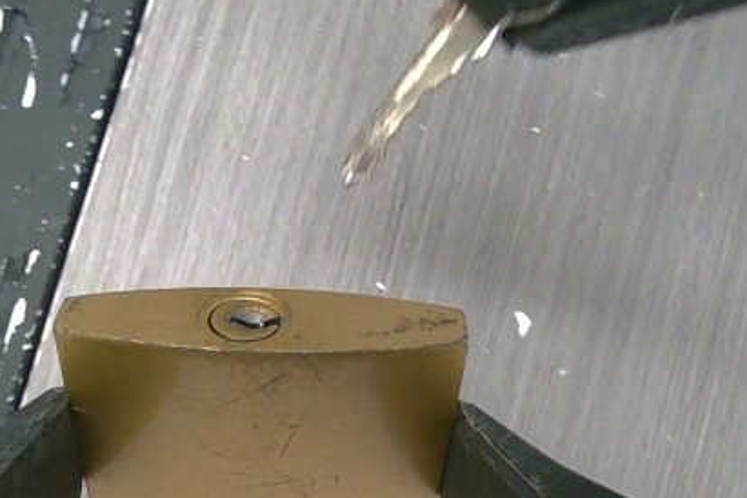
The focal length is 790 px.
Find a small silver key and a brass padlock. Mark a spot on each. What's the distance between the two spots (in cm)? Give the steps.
Small silver key: at (464, 37), depth ≈ 10.0 cm
Brass padlock: at (266, 398), depth ≈ 12.6 cm
Offset in the image plane ≈ 5.5 cm
Depth offset = 12.6 − 10.0 = 2.6 cm
Distance = √(offset in the image plane² + depth offset²) = √(5.5² + 2.6²) = 6.1 cm
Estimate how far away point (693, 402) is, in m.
0.340
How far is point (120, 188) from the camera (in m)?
0.327
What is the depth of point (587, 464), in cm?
33.7
